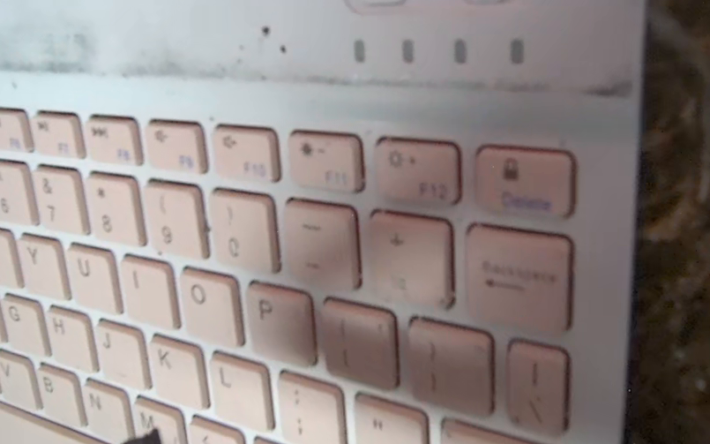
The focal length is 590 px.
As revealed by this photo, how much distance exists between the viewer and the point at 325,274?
0.106m

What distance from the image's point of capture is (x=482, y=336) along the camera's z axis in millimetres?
96

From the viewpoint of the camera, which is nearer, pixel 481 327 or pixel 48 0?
pixel 481 327

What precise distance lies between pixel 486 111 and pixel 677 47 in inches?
1.03

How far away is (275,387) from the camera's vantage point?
121mm

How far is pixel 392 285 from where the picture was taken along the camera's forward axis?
100 millimetres

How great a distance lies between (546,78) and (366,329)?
0.050 meters

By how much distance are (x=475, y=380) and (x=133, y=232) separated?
0.073 meters

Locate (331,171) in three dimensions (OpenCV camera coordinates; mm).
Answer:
(-4, -8, 98)

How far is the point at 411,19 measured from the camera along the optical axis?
0.083 m

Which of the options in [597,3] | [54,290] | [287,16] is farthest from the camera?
[54,290]

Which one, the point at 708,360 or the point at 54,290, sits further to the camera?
the point at 54,290

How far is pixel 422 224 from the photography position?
3.69 inches

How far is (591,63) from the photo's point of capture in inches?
2.94

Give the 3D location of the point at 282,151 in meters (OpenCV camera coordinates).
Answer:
(-0.012, -0.012, 0.102)

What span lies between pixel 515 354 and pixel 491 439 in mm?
16

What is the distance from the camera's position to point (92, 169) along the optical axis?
0.126m

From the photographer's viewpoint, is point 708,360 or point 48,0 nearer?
point 708,360

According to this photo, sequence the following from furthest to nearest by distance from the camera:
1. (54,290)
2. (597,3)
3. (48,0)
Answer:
(54,290)
(48,0)
(597,3)

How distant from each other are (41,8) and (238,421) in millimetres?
87

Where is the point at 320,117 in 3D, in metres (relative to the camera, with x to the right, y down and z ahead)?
(-0.005, -0.016, 0.096)

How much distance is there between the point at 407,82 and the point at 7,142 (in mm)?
98

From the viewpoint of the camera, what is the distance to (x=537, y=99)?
0.260ft
